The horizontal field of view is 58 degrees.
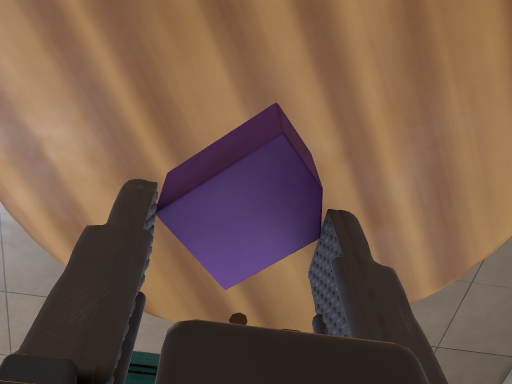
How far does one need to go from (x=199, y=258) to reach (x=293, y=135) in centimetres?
5.3

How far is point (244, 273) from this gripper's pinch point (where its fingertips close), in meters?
0.02

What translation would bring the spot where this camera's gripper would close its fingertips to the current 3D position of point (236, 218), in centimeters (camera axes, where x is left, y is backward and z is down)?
(0.0, 0.6, -0.4)

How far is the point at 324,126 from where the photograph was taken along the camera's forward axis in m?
0.28

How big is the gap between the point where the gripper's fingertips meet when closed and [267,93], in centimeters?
13.1

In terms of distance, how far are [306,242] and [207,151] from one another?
4.8 cm

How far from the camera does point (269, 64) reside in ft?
0.85

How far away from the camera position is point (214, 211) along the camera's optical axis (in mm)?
150

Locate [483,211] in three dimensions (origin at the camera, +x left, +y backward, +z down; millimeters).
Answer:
(-154, -314, 13)

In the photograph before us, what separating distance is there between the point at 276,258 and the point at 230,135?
46mm

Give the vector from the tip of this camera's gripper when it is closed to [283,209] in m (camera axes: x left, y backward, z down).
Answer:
(-0.015, 0.007, -0.007)

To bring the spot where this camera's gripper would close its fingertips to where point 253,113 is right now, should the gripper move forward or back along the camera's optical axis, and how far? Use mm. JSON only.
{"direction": "forward", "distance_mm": 115}

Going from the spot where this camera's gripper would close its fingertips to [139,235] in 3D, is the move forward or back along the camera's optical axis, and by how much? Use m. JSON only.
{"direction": "back", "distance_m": 0.037}

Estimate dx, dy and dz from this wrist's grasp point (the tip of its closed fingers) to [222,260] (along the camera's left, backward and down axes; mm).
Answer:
(5, -2, 11)

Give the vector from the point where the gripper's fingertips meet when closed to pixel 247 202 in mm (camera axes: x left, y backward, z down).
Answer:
(-4, 9, -10)

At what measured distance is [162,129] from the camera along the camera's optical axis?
0.28m

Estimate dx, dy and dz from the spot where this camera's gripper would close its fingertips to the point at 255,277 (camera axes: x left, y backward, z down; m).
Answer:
(-0.006, -0.178, 0.049)

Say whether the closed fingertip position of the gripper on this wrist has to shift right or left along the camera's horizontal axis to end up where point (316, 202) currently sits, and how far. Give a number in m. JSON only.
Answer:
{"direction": "right", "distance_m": 0.026}

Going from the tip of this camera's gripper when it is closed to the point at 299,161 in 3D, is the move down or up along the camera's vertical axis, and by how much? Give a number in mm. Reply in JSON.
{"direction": "up", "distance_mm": 22}

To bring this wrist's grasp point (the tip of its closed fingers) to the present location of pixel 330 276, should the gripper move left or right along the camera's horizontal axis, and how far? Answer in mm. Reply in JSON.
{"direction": "right", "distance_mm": 29}
